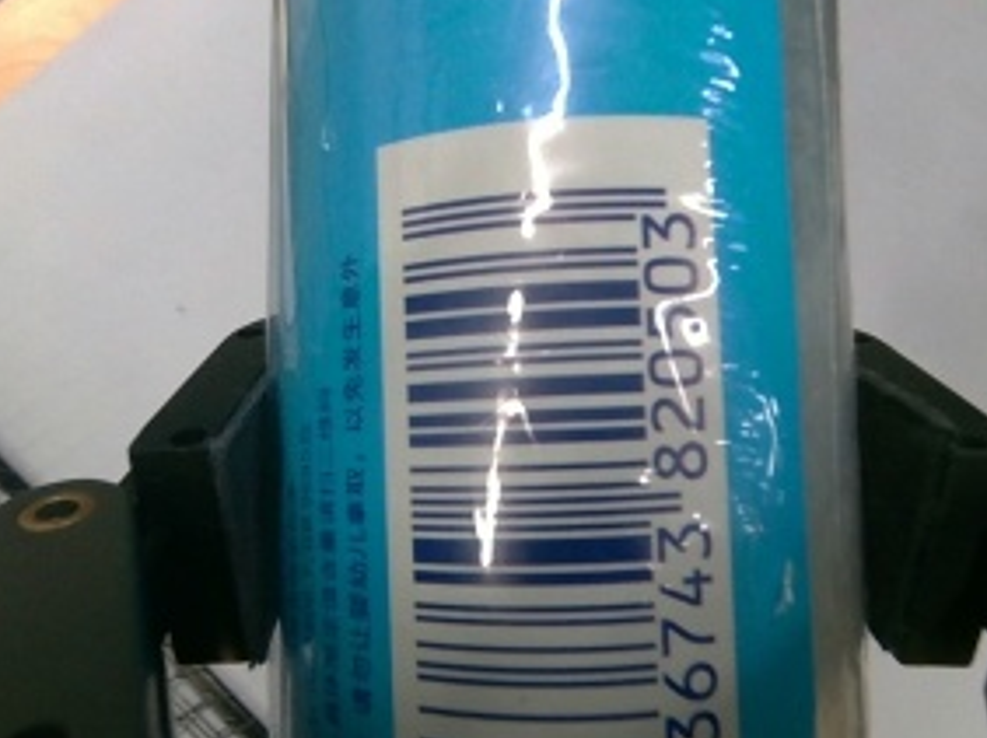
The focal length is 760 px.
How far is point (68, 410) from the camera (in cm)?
29.1
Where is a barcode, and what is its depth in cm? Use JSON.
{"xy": [551, 473], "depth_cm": 6.4}
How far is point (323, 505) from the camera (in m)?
0.073
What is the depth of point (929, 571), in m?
0.078
